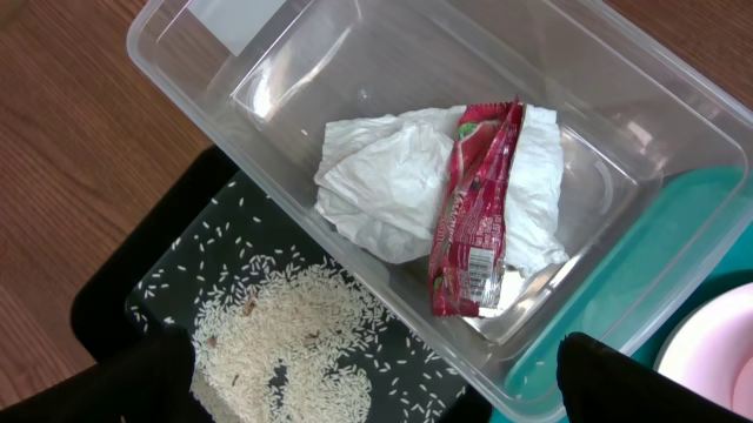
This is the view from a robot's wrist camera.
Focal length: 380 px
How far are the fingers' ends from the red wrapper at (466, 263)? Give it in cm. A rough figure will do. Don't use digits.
Fifteen centimetres
